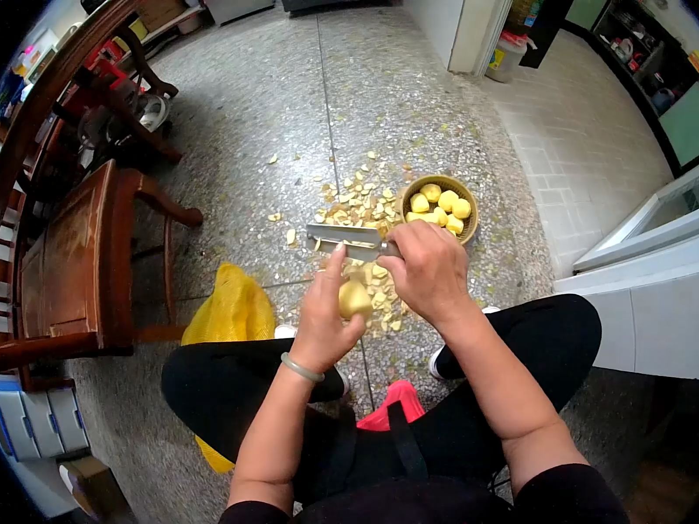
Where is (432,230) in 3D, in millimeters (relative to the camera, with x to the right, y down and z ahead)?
(88, -33, 274)

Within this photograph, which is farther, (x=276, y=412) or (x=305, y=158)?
(x=305, y=158)

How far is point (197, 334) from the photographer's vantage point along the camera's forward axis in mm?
606

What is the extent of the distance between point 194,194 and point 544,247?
47.24 inches

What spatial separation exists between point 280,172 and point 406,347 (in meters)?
0.642

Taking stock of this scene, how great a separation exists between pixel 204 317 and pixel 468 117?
1.054 metres

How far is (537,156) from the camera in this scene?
781 millimetres

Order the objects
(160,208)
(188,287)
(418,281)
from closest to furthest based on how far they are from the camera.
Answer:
(418,281)
(160,208)
(188,287)

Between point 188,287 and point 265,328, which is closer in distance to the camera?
point 265,328

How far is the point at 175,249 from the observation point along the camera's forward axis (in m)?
0.798

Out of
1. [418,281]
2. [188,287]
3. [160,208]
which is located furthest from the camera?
[188,287]

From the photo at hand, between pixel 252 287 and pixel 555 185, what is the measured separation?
109.0cm

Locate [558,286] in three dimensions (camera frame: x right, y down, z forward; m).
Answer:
(0.612, 0.072, 0.608)

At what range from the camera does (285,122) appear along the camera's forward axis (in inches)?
33.17

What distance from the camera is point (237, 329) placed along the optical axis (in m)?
0.594

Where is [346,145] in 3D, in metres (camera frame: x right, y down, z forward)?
(-0.015, -0.373, 0.801)

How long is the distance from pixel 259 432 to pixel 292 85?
1.101 metres

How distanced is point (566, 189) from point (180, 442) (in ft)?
5.745

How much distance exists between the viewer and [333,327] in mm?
300

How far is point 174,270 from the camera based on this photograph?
784mm

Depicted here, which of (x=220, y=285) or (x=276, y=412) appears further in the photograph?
(x=220, y=285)

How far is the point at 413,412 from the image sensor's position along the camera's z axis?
51.9 centimetres

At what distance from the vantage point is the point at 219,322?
1.970ft
